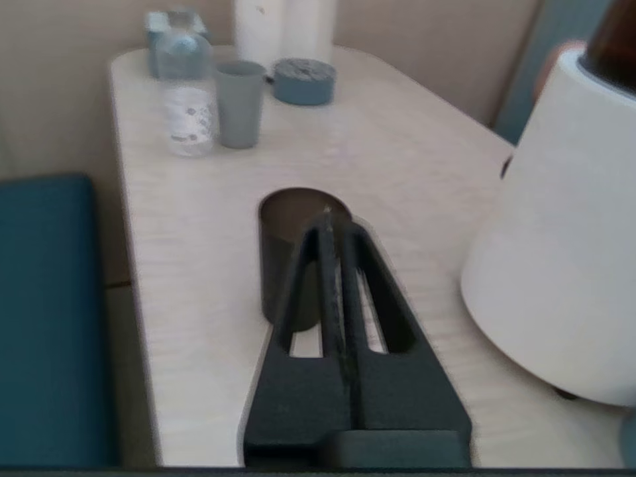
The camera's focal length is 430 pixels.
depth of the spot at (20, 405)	592 millimetres.
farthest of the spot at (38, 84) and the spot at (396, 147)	The spot at (38, 84).
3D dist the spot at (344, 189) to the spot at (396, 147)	176 millimetres.
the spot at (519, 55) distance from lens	1451 millimetres.
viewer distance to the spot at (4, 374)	625 millimetres.
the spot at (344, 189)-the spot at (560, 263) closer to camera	The spot at (560, 263).
